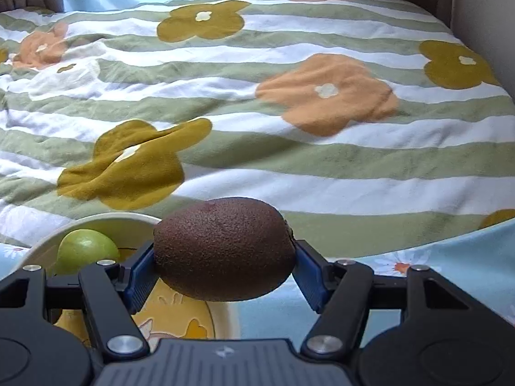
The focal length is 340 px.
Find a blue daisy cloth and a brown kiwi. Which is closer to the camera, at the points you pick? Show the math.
Blue daisy cloth: pixel (501, 264), depth ≈ 21.2 cm
Brown kiwi: pixel (223, 248), depth ≈ 11.5 cm
Depths: 11.5 < 21.2
Closer to the camera: brown kiwi
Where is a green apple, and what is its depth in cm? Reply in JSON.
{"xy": [83, 246], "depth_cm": 22.5}
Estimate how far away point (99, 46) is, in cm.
90.0
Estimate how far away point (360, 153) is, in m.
0.54
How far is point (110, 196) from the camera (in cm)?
54.8
